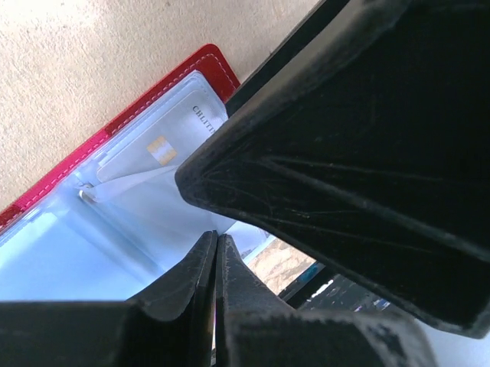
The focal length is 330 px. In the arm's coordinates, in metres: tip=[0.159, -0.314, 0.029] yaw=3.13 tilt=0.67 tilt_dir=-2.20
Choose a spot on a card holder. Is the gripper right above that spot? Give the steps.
Card holder: pixel (100, 232)
Where the gripper would land: (204, 225)
Error right in the image ≈ -0.047 m
Error up in the image ≈ 0.004 m
Image right, in the arm's axes = (cos(yaw), sin(yaw)) = (cos(3.13), sin(3.13)) = (-1.000, 0.012)
Image up, in the arm's axes = (-sin(yaw), cos(yaw)) = (-0.012, -1.000)
Move = error right × image right + error up × image up = -0.047 × (-1.000, 0.012) + 0.004 × (-0.012, -1.000) = (0.047, -0.005) m
New position = tip + move = (0.159, -0.314) + (0.047, -0.005) = (0.206, -0.319) m
Length of the move = √(0.047² + (-0.005)²) = 0.047 m
Lined up (within 0.02 m)? 0.047 ≥ 0.02, so no
